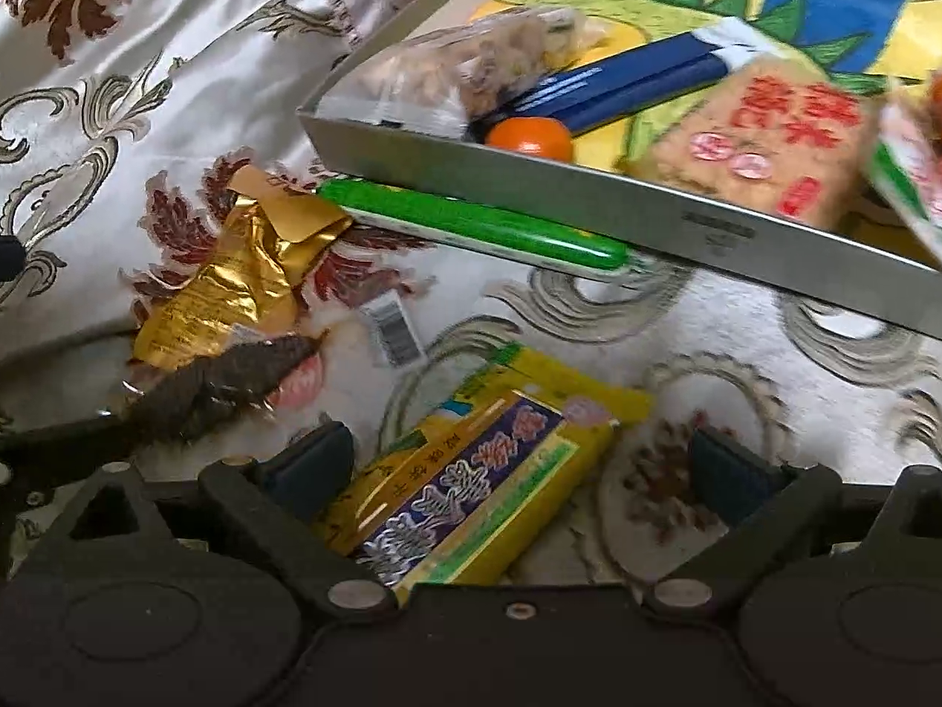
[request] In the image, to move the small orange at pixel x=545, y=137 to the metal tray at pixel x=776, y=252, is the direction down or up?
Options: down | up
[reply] down
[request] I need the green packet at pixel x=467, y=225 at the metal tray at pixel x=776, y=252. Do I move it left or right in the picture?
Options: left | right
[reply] right
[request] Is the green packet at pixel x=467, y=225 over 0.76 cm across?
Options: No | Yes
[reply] Yes
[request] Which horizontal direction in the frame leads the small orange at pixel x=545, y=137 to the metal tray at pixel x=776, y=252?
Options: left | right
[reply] right
